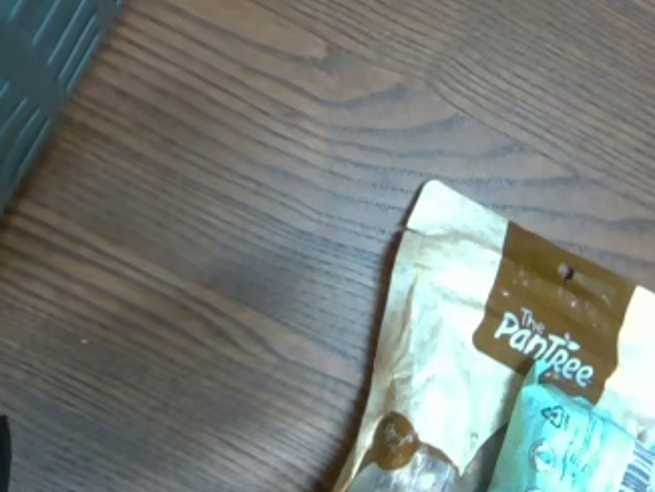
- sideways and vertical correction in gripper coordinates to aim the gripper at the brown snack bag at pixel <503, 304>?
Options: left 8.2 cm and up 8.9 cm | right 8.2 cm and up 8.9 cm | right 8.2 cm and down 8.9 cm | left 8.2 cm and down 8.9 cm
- right 8.2 cm and down 8.9 cm
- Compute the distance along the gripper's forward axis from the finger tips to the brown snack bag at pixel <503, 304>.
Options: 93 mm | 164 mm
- 164 mm
